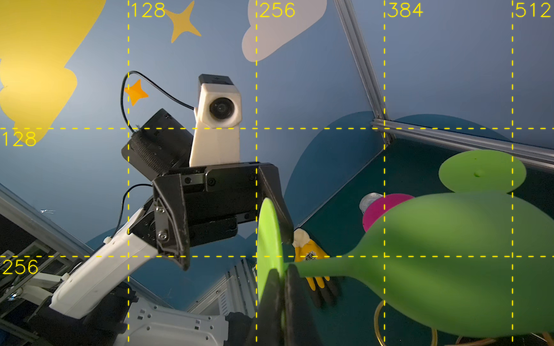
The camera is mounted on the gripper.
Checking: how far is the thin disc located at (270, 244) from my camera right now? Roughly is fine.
11 cm.
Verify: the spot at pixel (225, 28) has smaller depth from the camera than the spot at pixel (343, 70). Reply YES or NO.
YES.
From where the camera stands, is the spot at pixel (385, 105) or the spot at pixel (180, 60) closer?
The spot at pixel (180, 60).
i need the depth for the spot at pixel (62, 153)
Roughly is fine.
54 cm.
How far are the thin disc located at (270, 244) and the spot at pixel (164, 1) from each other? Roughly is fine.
65 cm.
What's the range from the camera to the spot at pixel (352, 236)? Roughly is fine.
65 cm.
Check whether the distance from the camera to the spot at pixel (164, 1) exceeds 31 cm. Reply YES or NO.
YES.
